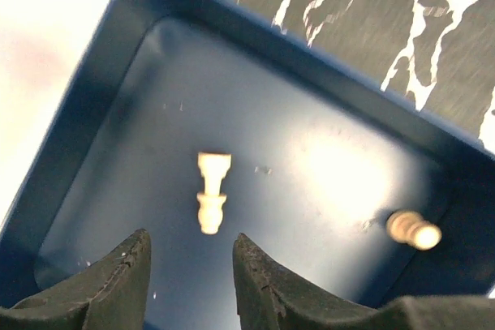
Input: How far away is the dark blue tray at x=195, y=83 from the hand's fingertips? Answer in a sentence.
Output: From the fingertips, the distance to the dark blue tray at x=195, y=83 comes to 0.087 meters.
